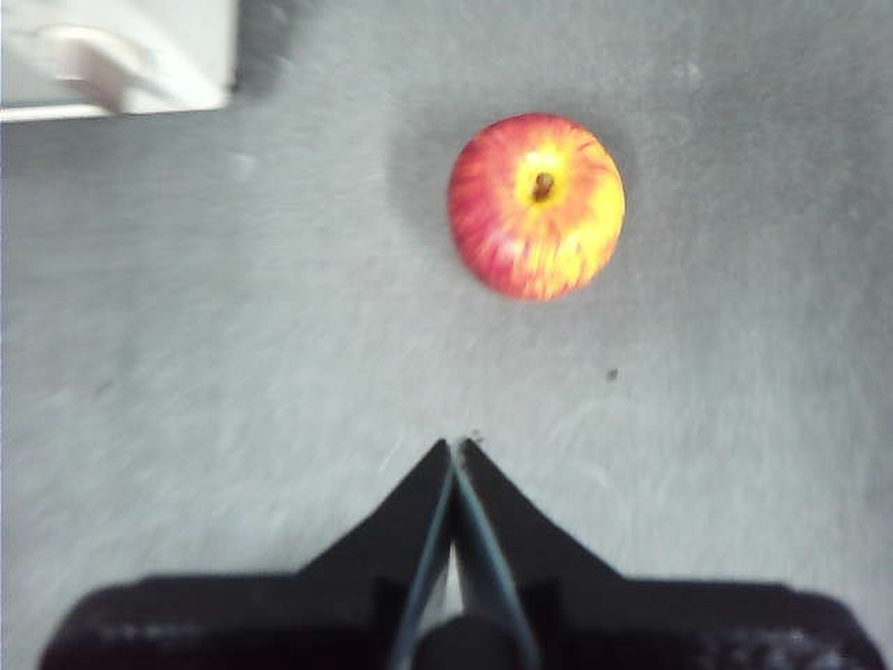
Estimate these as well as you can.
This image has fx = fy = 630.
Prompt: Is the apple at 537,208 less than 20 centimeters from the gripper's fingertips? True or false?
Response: True.

